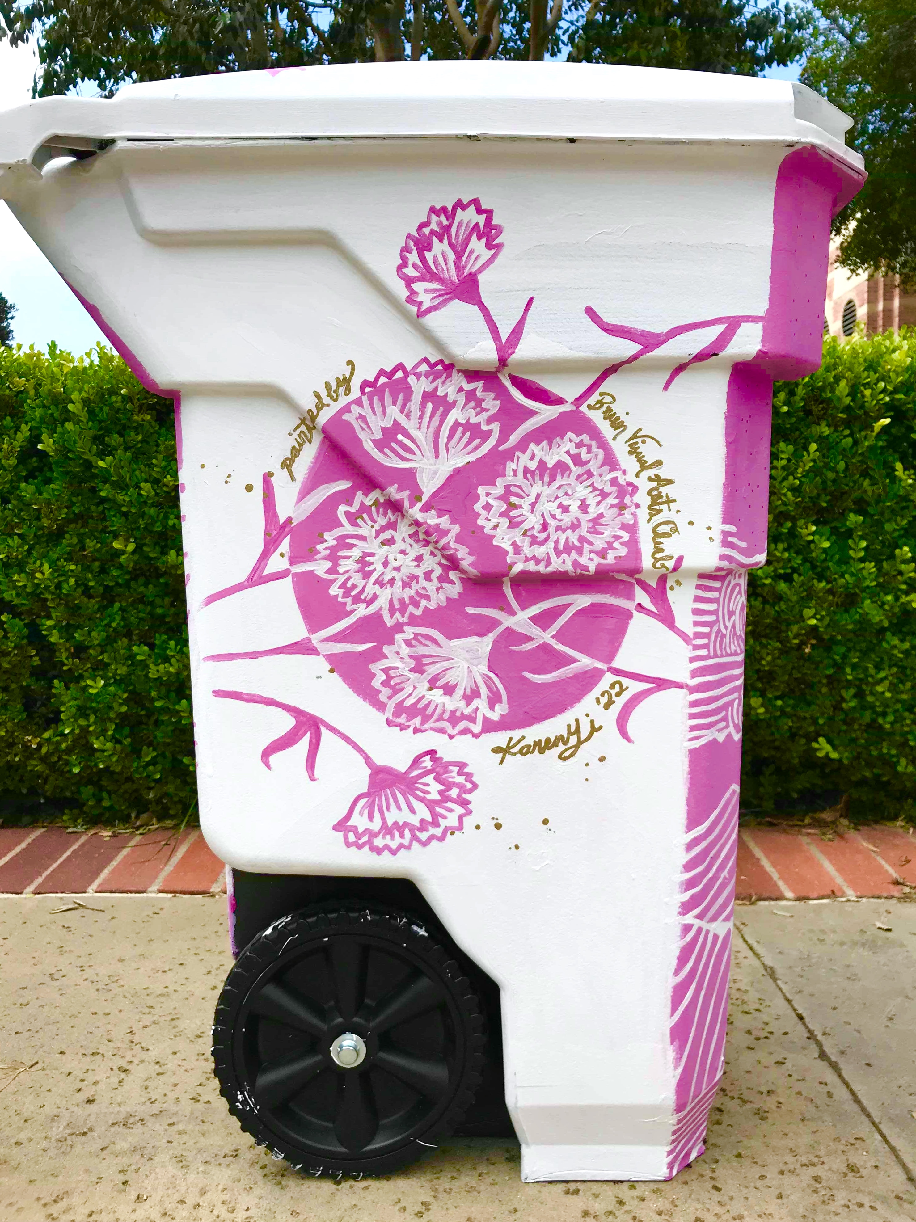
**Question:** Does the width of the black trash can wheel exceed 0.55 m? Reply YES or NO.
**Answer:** NO.

